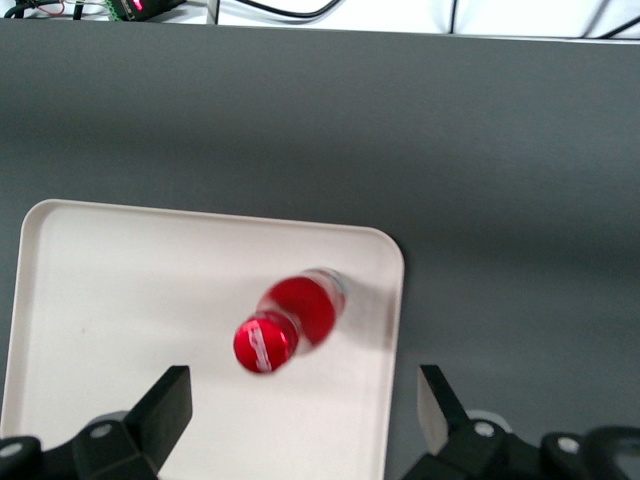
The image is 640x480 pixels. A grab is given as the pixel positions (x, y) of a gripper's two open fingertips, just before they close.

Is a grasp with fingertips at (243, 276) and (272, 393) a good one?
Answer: Yes

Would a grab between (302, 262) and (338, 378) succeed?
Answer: No

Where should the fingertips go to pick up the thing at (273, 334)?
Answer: [[254, 289], [320, 356]]

